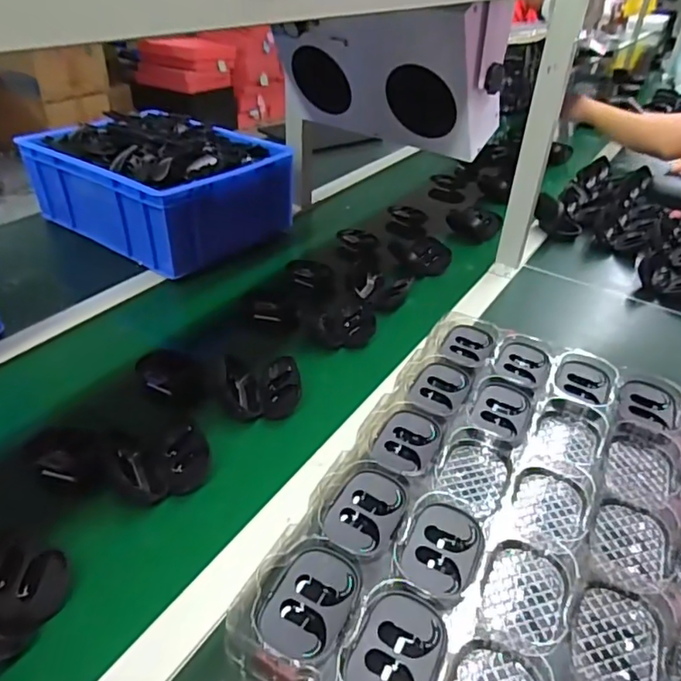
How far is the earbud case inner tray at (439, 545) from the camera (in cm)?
46.9
